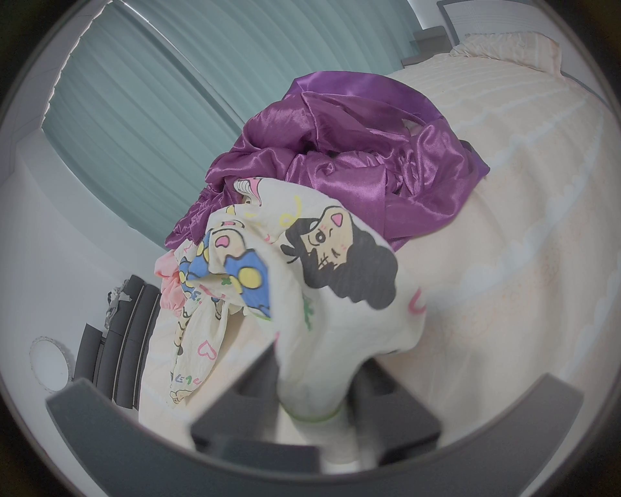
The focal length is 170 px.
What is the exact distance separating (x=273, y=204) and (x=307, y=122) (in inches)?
3.02

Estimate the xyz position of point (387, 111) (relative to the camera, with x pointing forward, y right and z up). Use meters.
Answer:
(0.114, 0.069, 0.122)

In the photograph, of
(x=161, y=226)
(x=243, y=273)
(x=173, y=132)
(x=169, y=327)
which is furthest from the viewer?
(x=161, y=226)

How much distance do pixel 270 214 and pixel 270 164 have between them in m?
0.047

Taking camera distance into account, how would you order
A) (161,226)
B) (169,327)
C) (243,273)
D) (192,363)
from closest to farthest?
1. (243,273)
2. (192,363)
3. (169,327)
4. (161,226)

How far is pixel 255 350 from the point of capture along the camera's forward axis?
115 millimetres

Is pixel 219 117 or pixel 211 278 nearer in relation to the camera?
pixel 211 278

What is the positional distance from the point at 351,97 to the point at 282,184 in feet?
0.318

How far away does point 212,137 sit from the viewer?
99.1 centimetres

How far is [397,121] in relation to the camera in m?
0.121

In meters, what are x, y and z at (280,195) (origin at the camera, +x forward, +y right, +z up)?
(0.114, -0.020, 0.038)

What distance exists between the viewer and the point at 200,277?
0.368ft

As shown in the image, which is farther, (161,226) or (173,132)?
(161,226)

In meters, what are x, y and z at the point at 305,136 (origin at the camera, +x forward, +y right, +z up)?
(0.122, -0.004, 0.093)

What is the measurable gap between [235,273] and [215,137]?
139.9 centimetres

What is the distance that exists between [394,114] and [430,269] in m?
0.138

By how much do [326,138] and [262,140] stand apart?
0.060 metres

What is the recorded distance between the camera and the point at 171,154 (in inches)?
38.96

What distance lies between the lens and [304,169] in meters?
0.117

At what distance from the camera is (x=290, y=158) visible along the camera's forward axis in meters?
0.121

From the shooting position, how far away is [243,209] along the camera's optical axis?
0.437 ft

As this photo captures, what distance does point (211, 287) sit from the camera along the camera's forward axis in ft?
0.382

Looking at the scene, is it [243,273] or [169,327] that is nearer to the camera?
[243,273]
